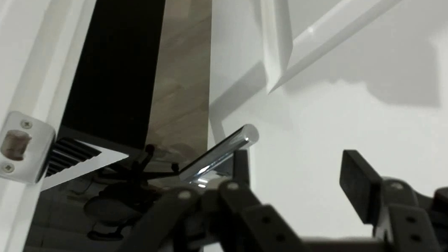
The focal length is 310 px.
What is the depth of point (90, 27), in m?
0.720
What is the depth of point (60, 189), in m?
3.640
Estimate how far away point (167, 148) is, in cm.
307.2
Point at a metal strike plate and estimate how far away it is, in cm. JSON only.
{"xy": [25, 140], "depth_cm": 27.1}
